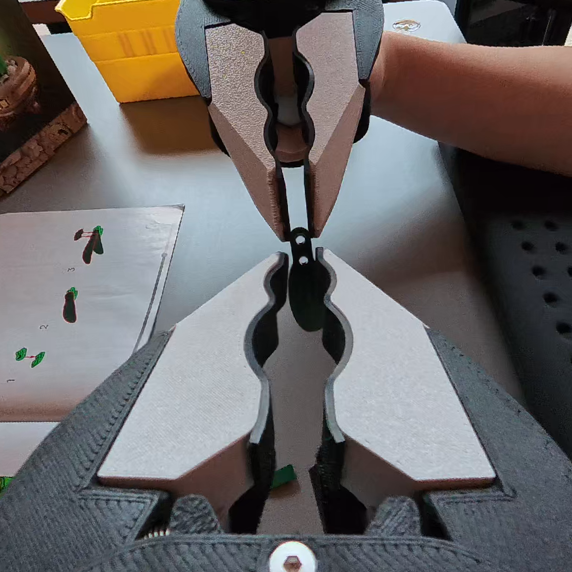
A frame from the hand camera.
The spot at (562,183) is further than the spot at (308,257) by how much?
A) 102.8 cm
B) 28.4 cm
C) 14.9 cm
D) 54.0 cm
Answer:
C) 14.9 cm
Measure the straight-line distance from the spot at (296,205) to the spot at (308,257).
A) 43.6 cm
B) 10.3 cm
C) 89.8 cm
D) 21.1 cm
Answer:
D) 21.1 cm
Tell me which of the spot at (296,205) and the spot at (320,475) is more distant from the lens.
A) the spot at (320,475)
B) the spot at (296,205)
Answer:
B) the spot at (296,205)
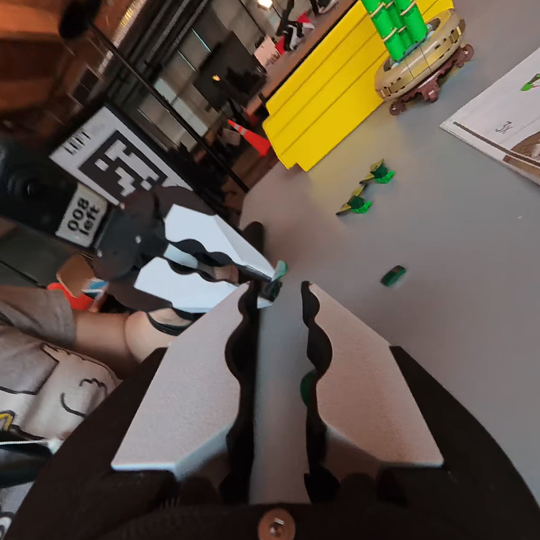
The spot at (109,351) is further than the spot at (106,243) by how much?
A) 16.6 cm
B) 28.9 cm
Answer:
A) 16.6 cm
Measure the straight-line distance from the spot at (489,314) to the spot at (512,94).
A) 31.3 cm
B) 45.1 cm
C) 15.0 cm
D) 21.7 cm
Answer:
D) 21.7 cm
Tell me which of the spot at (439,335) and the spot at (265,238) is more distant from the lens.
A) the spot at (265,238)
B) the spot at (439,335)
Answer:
A) the spot at (265,238)
